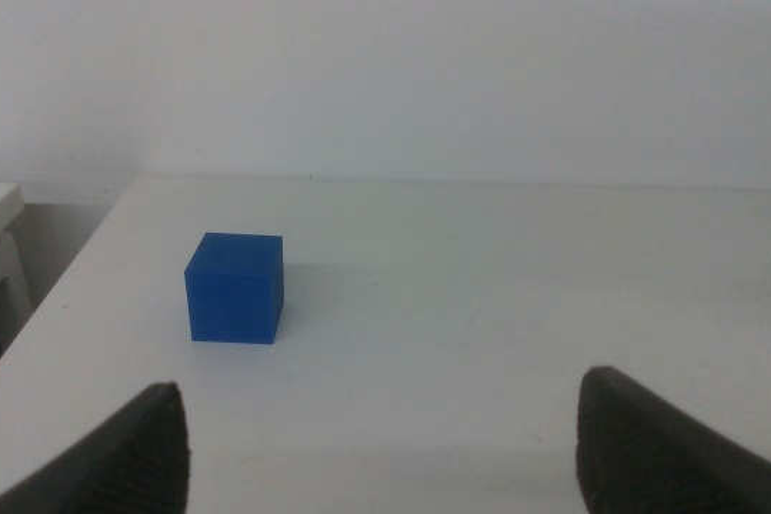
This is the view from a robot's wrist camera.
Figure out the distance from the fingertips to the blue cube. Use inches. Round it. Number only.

11

